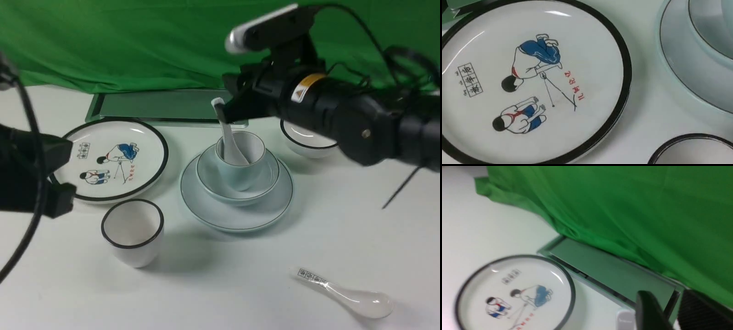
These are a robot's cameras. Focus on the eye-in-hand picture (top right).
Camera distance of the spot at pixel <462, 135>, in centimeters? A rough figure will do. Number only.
39
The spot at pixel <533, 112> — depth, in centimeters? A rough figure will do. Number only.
41
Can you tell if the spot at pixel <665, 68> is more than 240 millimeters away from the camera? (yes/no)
yes
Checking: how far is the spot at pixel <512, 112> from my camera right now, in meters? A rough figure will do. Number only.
0.41
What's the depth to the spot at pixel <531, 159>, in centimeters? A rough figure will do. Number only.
38
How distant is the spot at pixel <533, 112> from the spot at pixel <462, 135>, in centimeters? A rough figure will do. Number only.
6
